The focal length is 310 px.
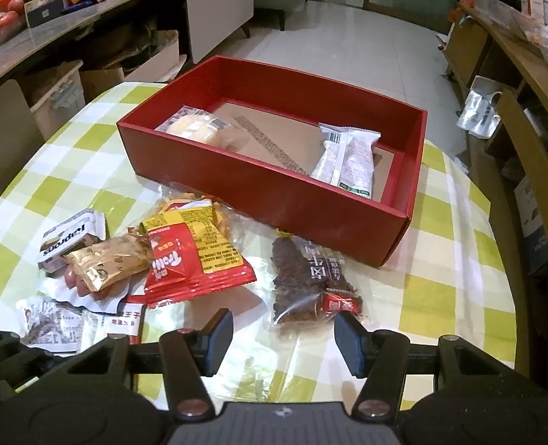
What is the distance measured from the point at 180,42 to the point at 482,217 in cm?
87.3

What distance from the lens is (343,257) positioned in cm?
25.8

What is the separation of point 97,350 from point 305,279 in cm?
17.5

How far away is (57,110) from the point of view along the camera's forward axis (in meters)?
0.440

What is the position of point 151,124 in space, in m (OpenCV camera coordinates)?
(-0.134, -0.109, 0.308)

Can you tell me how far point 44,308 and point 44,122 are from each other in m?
0.383

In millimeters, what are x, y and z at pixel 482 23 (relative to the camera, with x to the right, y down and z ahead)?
(661, -666, 667)

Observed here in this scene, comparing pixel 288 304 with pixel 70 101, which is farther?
pixel 70 101

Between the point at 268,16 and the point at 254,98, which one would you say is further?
the point at 268,16

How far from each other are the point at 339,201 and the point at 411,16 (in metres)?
2.403

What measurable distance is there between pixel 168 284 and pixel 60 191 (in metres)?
0.243

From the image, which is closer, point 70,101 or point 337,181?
point 337,181

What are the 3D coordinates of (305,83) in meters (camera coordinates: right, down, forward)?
(0.037, -0.171, 0.350)

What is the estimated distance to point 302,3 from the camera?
1.756 m

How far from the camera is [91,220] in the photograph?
257mm

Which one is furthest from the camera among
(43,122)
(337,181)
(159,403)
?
(43,122)

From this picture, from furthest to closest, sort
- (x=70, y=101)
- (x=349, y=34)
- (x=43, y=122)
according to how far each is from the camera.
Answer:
(x=349, y=34) → (x=70, y=101) → (x=43, y=122)

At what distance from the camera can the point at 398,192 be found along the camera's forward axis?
277 millimetres

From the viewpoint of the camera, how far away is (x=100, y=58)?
23.81 inches

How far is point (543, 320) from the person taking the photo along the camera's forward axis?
352 mm

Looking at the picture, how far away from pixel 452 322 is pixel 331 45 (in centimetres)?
134.6

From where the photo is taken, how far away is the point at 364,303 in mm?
238

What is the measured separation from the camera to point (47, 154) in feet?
1.152
